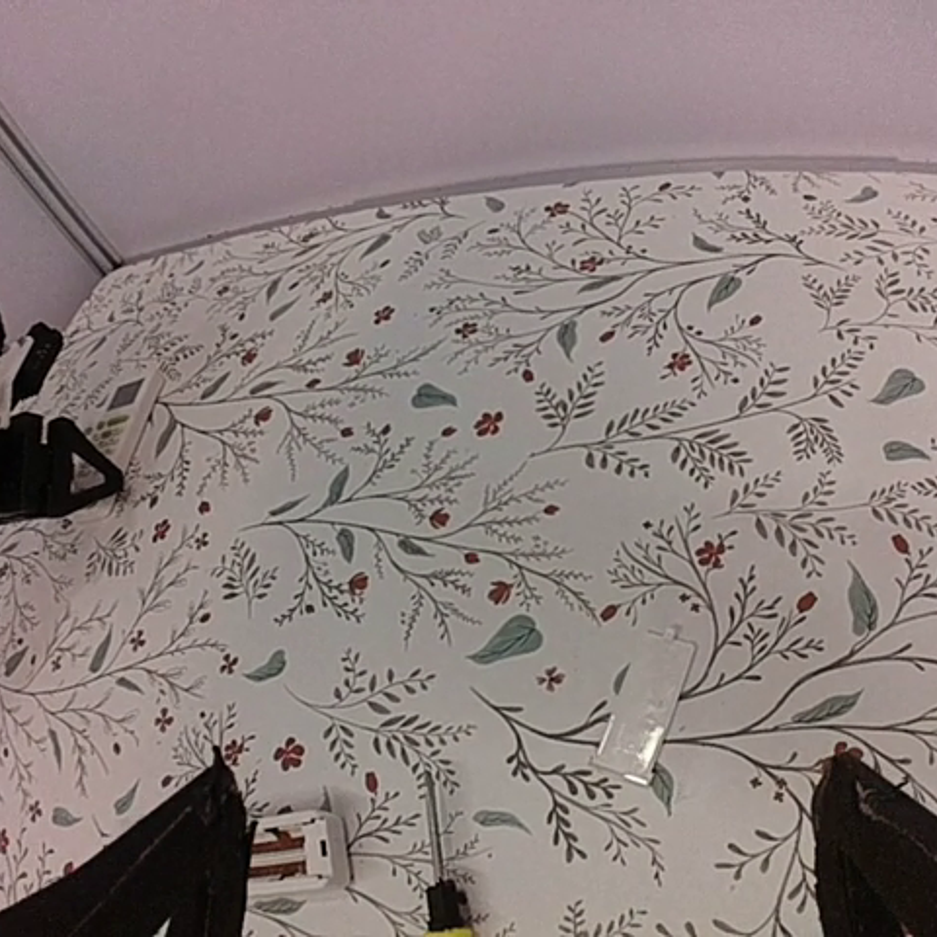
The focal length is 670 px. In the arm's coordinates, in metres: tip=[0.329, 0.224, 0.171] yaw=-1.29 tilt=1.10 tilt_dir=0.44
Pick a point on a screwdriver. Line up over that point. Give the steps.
Screwdriver: pixel (446, 898)
Going straight down, the gripper lands at: (659, 847)
Error right in the picture: about -0.081 m
Error up in the picture: about -0.017 m
Picture right, in the arm's axes = (cos(yaw), sin(yaw)) = (cos(-1.29), sin(-1.29)) = (0.277, -0.961)
Picture up, in the arm's axes = (-sin(yaw), cos(yaw)) = (0.961, 0.277)
Move = error right * picture right + error up * picture up = -0.081 * (0.277, -0.961) + (-0.017) * (0.961, 0.277) = (-0.039, 0.073) m
New position = tip + move = (0.329, 0.224) + (-0.039, 0.073) = (0.290, 0.297) m
Distance to move = sqrt((-0.039)^2 + 0.073^2) = 0.083 m
Lined up before moving (within 0.02 m)? 0.083 >= 0.02, so no
